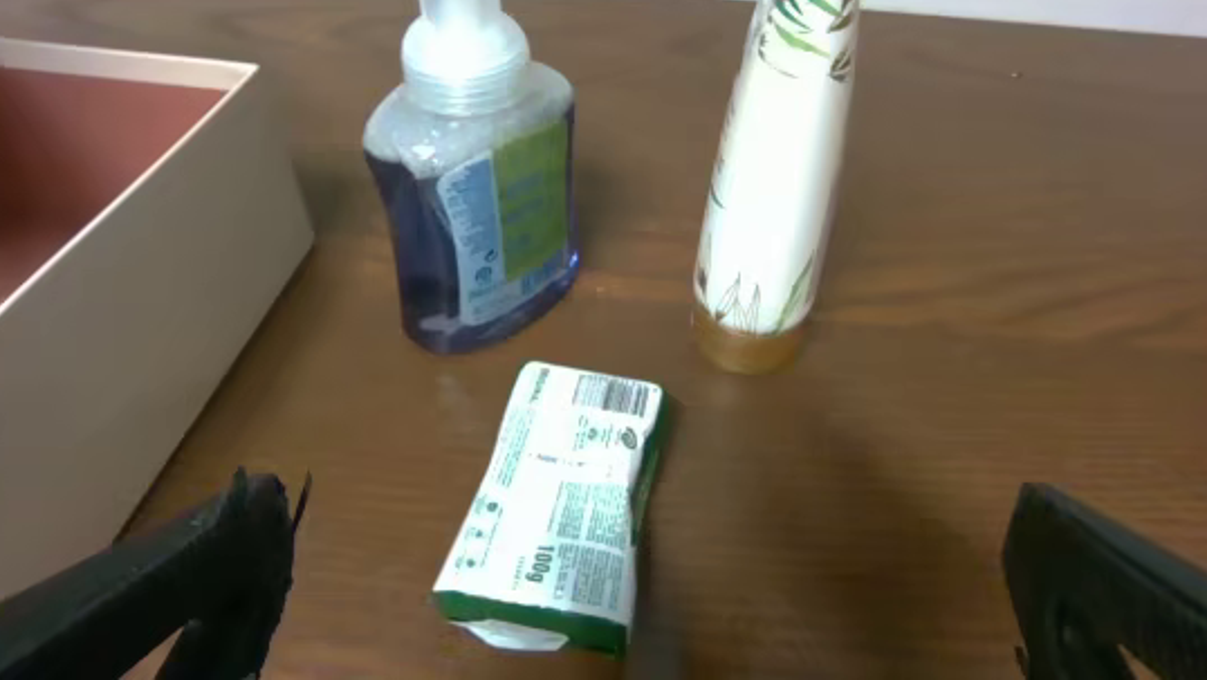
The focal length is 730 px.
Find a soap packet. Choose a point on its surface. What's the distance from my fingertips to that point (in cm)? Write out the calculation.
Where the fingertips would meet: pixel (642, 540), depth ≈ 9.5 cm
Soap packet: pixel (532, 589), depth ≈ 19.9 cm
Forward = object depth - fingertip depth = 19.9 - 9.5 = 10.4 cm
Right of the fingertips ≈ -3.0 cm
Down from the fingertips ≈ 5.2 cm
Total distance = √(forward² + right² + down²) = √(10.4² + (-3.0)² + 5.2²) = 12.0 cm
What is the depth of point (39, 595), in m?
0.064
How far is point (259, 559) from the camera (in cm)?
9.0
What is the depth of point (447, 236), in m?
0.258
